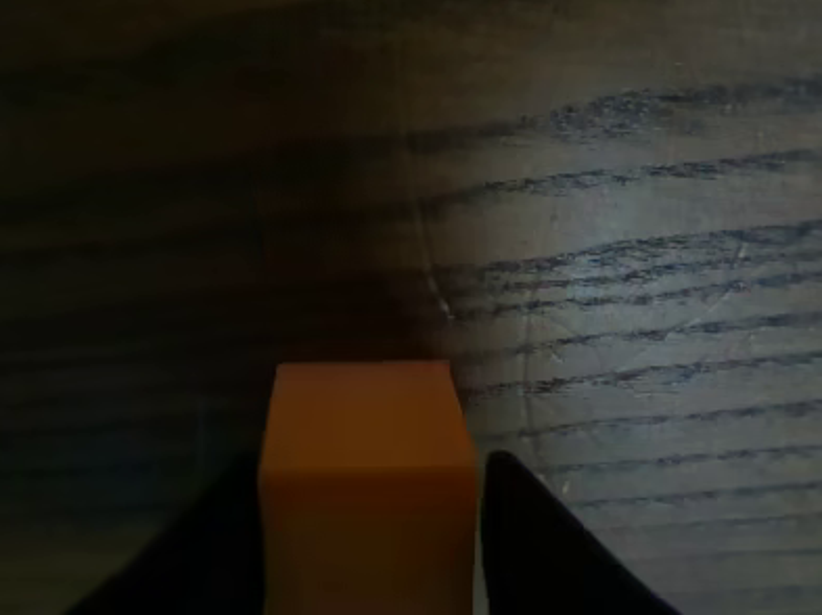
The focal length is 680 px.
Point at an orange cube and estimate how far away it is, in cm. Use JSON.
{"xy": [367, 477], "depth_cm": 7.8}
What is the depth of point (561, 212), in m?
0.096
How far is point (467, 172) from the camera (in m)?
0.094
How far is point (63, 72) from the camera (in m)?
0.088
